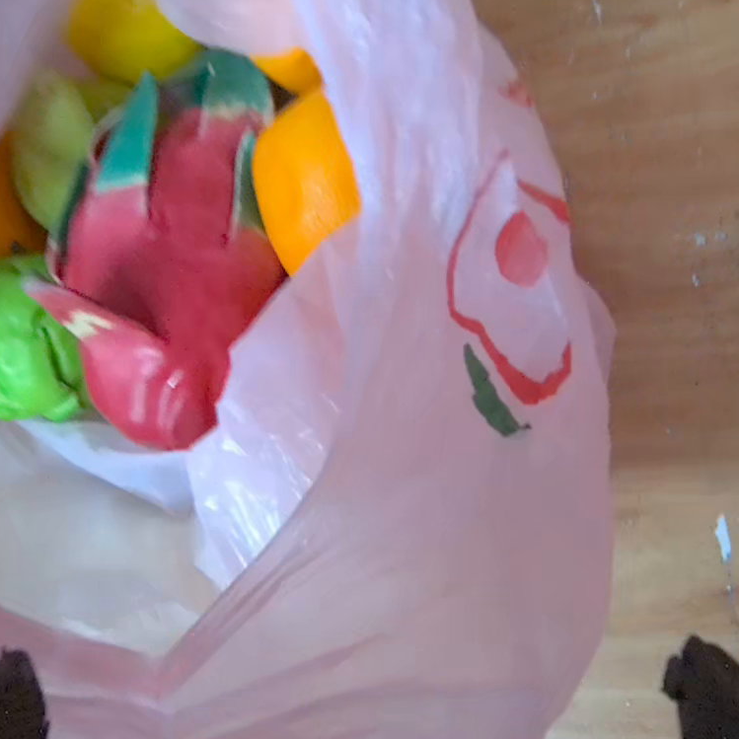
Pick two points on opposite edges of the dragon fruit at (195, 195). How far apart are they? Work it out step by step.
True size ≈ 13.7 cm
Edges: (95, 406), (256, 67)
Size in pixels = sqrt((256 - 95)^2 + (406 - 67)^2) = 375 px
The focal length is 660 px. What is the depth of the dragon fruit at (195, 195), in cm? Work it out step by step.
Distance from the camera = focal length * true size / size in pixels = 660 * 13.7 / 375 = 24.1 cm
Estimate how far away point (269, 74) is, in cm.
26.9
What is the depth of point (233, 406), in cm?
18.3
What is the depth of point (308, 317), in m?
0.182
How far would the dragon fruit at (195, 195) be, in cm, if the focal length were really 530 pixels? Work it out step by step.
Distance from the camera = focal length * true size / size in pixels = 530 * 13.7 / 375 = 19.4 cm
